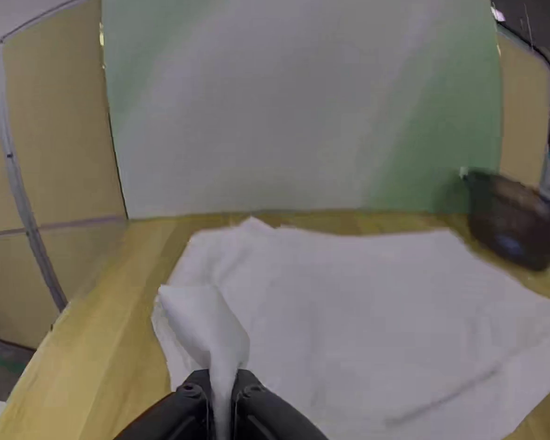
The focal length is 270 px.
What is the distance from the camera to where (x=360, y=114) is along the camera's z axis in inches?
24.43

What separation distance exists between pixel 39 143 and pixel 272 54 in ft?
2.17

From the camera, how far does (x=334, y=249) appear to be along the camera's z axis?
43.7 centimetres

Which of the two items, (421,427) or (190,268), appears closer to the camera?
(421,427)

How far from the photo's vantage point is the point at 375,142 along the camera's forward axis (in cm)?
65.0

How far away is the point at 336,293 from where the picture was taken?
0.35m

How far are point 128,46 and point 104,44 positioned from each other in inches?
2.71

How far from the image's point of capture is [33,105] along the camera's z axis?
0.48 metres

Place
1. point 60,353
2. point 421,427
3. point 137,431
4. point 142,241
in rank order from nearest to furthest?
point 137,431
point 421,427
point 60,353
point 142,241

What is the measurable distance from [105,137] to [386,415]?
75.4 centimetres

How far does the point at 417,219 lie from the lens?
69.4 centimetres

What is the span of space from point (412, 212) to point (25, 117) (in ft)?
3.76

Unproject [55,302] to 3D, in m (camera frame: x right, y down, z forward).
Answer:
(-0.813, 0.290, 0.722)

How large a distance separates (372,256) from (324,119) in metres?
0.35

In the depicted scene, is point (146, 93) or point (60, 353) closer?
point (60, 353)

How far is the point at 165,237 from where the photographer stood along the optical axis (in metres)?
0.55

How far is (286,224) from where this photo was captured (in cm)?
62.2

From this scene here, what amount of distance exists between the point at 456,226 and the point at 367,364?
24.21 inches

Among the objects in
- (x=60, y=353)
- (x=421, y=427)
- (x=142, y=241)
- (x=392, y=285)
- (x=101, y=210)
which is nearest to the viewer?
(x=421, y=427)

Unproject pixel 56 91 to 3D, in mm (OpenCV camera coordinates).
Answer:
(-541, -370, 490)

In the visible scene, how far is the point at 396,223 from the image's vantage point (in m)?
0.66

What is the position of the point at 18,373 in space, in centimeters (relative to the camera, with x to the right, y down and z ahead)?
(-122.2, 72.1, 70.8)

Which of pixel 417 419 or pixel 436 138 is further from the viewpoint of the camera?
pixel 436 138
